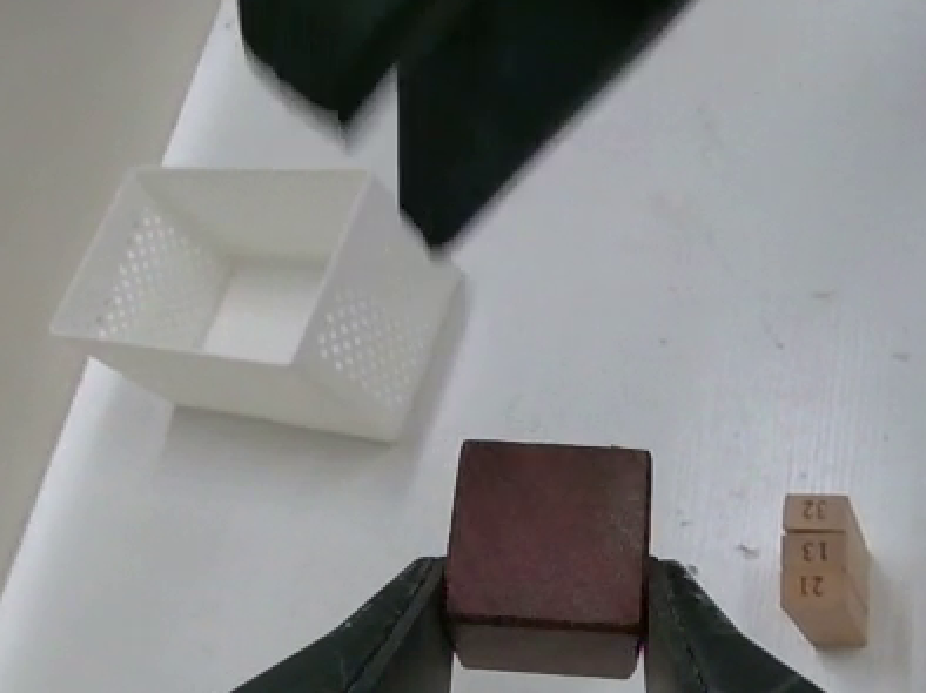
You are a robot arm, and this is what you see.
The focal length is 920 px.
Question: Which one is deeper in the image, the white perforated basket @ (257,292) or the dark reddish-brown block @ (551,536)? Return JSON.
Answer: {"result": "white perforated basket"}

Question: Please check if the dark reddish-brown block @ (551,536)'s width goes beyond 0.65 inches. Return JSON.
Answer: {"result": true}

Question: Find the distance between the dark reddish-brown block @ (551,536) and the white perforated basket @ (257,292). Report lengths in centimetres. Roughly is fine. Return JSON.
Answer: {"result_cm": 56}

